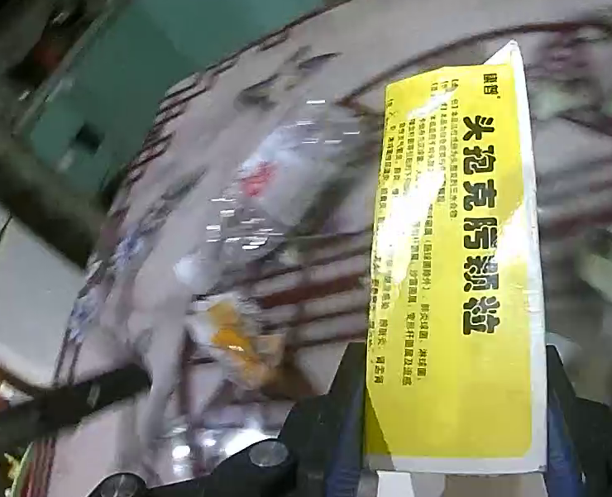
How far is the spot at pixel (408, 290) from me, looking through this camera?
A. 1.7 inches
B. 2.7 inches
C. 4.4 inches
C.
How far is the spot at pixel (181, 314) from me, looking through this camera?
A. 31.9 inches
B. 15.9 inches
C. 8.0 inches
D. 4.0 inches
B.
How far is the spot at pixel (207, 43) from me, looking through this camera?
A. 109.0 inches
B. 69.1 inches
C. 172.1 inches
A.
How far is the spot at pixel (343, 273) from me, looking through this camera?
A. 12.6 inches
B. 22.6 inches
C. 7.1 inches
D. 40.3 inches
A.
